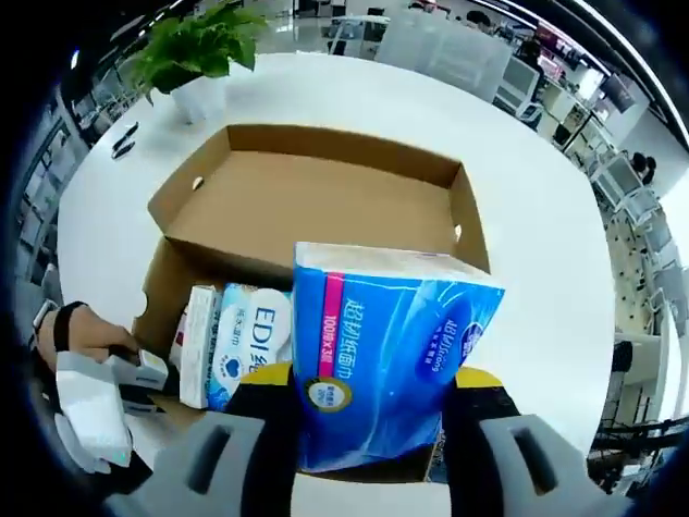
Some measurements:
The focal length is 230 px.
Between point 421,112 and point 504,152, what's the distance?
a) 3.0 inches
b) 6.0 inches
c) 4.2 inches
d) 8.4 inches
d) 8.4 inches
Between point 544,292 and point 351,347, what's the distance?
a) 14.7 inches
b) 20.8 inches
a) 14.7 inches
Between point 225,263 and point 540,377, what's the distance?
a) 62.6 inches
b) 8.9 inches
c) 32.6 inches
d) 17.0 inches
d) 17.0 inches
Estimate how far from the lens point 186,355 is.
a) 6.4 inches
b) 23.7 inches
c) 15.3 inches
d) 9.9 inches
a) 6.4 inches
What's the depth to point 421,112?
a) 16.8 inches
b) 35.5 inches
a) 16.8 inches
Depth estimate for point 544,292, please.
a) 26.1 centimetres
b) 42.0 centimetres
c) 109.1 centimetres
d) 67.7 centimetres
a) 26.1 centimetres
